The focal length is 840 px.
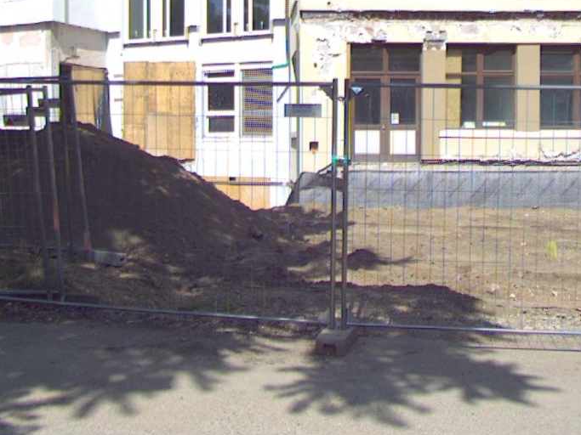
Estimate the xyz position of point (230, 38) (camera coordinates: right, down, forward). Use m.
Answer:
(-2.37, -6.71, 32.47)

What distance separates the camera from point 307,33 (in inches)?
991

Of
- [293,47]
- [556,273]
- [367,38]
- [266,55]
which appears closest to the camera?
[556,273]

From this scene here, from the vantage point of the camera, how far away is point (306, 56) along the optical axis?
25.2 meters

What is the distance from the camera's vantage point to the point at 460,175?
1016 inches

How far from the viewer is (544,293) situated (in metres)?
8.86

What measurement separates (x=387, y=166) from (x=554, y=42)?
248 inches

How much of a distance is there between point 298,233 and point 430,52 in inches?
486

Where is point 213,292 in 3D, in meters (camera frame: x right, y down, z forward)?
(-0.79, 0.73, 8.64)

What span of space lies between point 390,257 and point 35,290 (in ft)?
20.8

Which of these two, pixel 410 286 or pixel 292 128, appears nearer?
pixel 410 286

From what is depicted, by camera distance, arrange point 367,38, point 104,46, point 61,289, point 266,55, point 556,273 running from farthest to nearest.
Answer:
point 104,46
point 266,55
point 367,38
point 556,273
point 61,289

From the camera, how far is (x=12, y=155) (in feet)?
44.1

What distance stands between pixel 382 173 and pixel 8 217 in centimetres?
1551

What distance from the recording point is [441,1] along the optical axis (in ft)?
82.9

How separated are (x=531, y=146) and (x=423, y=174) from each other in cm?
338

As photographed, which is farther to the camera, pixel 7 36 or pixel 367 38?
pixel 7 36

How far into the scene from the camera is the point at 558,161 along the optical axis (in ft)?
85.2

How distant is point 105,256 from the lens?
9186mm

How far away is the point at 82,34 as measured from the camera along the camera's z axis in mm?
33545

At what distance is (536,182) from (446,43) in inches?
192

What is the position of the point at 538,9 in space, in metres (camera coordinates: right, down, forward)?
(7.52, -6.10, 25.58)

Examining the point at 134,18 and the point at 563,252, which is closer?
the point at 563,252
